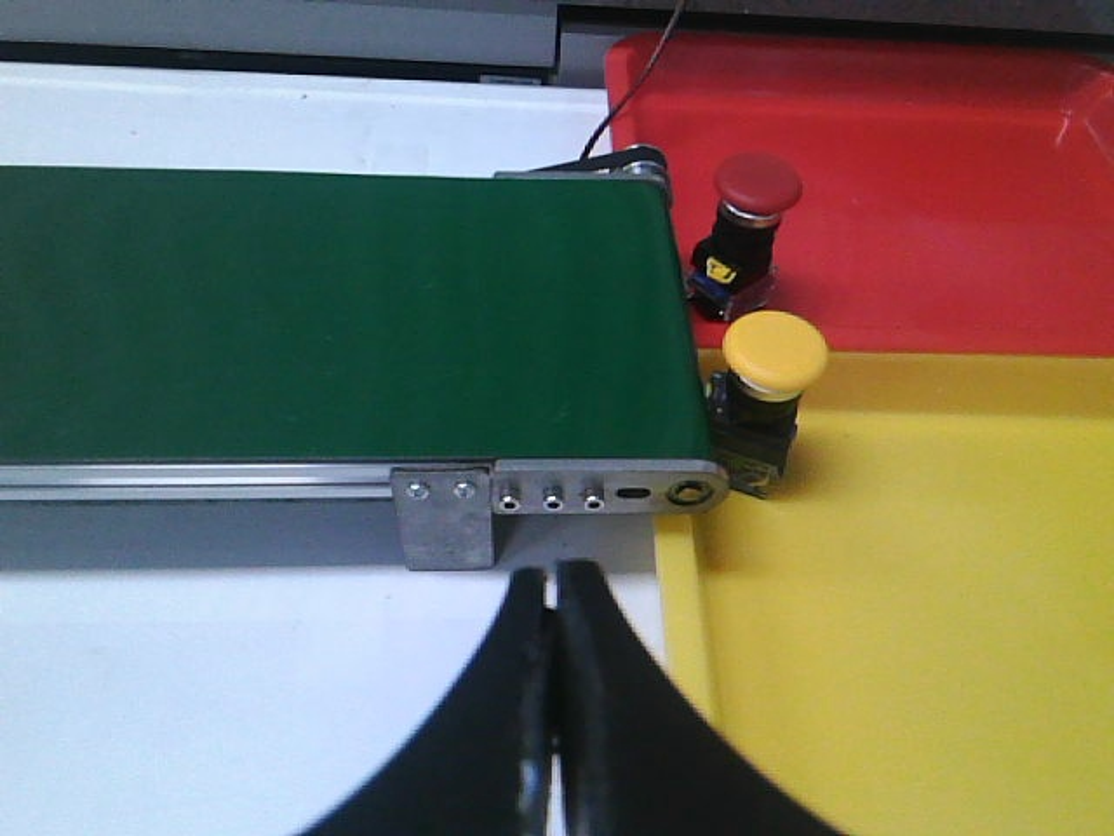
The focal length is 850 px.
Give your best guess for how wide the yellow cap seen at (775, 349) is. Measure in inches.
1.4 inches

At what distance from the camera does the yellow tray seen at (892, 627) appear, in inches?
12.9 inches

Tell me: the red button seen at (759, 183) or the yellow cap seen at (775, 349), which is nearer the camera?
the yellow cap

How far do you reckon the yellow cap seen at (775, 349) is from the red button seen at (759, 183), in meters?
0.095 meters

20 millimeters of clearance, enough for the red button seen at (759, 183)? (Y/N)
N

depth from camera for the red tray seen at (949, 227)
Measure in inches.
19.0 inches

